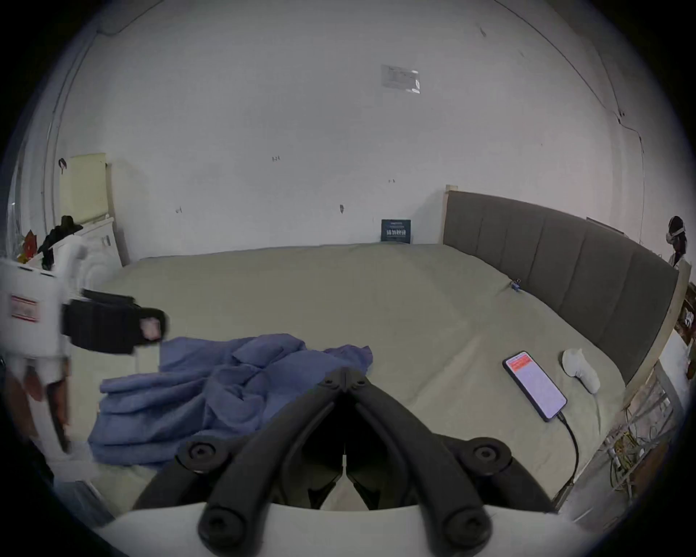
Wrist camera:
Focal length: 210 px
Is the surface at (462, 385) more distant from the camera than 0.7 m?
no
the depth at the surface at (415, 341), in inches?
15.4 in
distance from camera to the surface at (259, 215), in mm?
1004 mm
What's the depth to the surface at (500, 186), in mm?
1072 mm
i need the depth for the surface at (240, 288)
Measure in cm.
59.1 cm
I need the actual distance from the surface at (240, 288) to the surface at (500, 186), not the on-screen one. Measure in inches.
63.9 in
